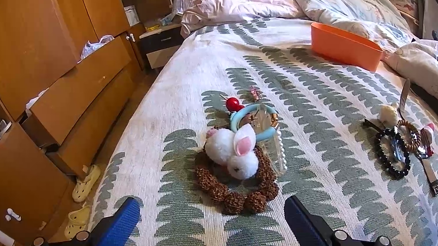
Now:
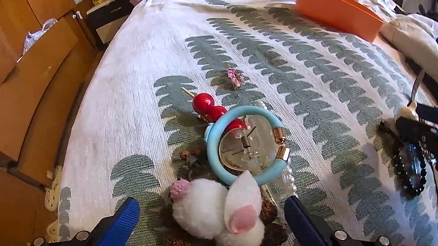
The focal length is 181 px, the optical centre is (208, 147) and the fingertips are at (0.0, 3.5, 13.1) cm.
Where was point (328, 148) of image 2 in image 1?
[314, 137]
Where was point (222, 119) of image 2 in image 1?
[242, 110]
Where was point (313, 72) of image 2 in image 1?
[312, 93]
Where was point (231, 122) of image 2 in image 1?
[247, 113]
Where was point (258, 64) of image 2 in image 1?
[274, 88]
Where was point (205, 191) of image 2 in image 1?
[224, 134]
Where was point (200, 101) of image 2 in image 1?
[230, 102]
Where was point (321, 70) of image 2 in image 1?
[320, 91]
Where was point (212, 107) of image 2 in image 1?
[237, 105]
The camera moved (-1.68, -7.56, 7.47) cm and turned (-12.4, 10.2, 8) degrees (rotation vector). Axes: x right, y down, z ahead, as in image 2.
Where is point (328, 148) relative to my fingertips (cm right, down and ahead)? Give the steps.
In image 1: (314, 137)
Lens distortion: too large to triangulate
Depth by eye ≈ 13.8 cm
Right of the camera ≈ 10.8 cm
Down from the camera ≈ 0.1 cm
Offset = (right, down, depth) - fingertips = (10.8, 0.1, 13.8) - (0.0, 3.5, 13.1) = (10.8, -3.4, 0.7) cm
If I closed now, would that point be between the fingertips? no
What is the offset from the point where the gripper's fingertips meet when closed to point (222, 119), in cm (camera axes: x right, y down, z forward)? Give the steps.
In image 1: (242, 110)
Lens distortion: small
Without the rotation = (242, 110) rotated by (12.4, -10.2, -8) degrees = (202, 65)
Shift in y = 65 - 119 = -54 px
Pixels from centre = 65 - 147 = -82 px
Depth = (focal length * move down - pixels from centre * move ahead) / shift = (181 * (-7.56) - (-82) * 7.47) / (-54) = (-1368.36 - (-612.54)) / (-54) = -755.82 / (-54) = 14.0 cm
Right of the camera = (x - centre x) * depth / focal length = (222 - 208) * 14.0 / 181 = 1.1 cm
Down from the camera = (y - centre y) * depth / focal length = (119 - 147) * 14.0 / 181 = -2.2 cm
Offset = (right, down, depth) - fingertips = (1.1, -2.2, 14.0) - (0.0, 3.5, 13.1) = (1.1, -5.7, 0.9) cm
If I closed now, would that point be between the fingertips? no
